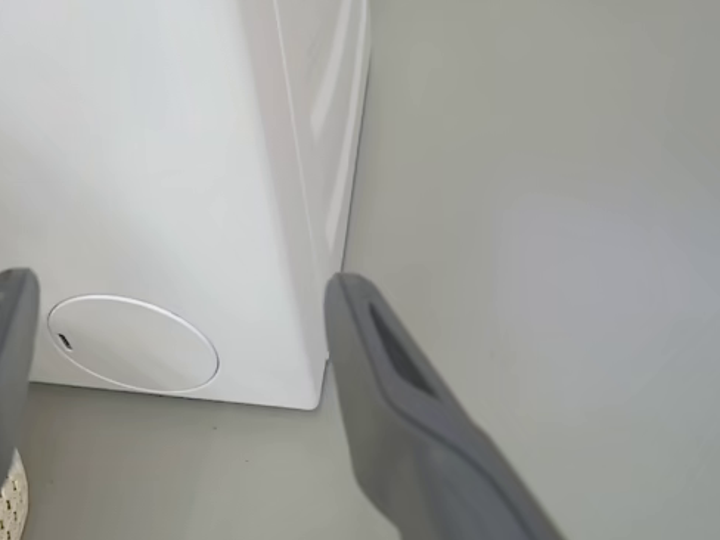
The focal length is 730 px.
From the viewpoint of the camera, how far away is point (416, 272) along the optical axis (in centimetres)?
57.3

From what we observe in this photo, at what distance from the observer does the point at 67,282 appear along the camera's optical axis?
397mm

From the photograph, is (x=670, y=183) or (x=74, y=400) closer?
(x=74, y=400)

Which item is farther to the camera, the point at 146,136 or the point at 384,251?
the point at 384,251

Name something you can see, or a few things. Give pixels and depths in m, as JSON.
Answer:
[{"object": "round white cap", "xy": [133, 343], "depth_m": 0.444}]

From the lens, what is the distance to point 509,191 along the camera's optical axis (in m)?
0.619

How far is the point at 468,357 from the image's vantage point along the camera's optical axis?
52.6cm

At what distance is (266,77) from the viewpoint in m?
0.295

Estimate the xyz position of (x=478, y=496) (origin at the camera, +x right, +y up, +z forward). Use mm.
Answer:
(11, -21, 78)

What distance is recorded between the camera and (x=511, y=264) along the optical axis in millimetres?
571

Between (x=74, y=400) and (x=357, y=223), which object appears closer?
(x=74, y=400)

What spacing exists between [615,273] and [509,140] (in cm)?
15.1

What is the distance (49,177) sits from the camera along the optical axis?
0.327 metres

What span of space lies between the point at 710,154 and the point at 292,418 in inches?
14.85

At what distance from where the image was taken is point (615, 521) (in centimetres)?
45.7

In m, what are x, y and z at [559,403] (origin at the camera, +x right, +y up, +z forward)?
(0.116, -0.078, 0.503)

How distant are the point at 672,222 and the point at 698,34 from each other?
0.764 ft

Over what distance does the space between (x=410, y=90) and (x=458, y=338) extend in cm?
27.4
